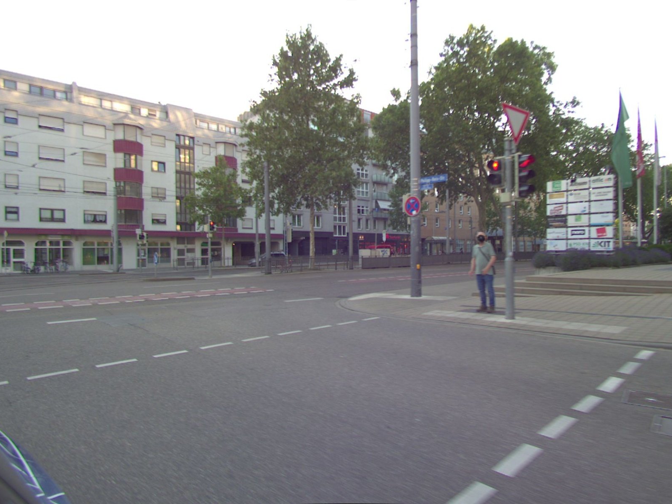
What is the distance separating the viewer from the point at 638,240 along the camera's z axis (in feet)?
75.4

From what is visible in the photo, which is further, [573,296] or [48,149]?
[48,149]

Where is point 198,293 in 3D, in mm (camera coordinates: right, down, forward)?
(-5096, 1496, 15778)

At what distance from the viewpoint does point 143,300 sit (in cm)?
1378

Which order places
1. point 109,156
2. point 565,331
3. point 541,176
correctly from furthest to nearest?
1. point 109,156
2. point 541,176
3. point 565,331

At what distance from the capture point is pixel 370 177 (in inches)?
2641

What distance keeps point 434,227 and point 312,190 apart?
56768 millimetres

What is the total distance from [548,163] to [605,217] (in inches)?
1078

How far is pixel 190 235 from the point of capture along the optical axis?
4714 centimetres

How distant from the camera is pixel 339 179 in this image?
80.3 feet

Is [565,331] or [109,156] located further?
[109,156]

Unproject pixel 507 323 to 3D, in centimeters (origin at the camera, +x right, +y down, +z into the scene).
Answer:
(328, 132, 784)

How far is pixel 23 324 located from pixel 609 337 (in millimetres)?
11481

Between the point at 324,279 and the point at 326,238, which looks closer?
the point at 324,279

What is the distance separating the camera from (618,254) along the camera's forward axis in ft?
55.2

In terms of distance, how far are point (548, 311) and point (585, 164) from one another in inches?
2179

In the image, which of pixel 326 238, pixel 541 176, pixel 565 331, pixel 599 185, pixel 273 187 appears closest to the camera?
pixel 565 331

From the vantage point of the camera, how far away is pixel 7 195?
37834mm

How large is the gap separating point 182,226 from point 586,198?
43.2m

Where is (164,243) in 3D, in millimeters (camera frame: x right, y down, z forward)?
(-18636, -892, 46462)

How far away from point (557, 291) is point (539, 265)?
22.3ft

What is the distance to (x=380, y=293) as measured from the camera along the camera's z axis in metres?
16.0

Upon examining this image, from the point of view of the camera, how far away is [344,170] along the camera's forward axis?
23.9 metres
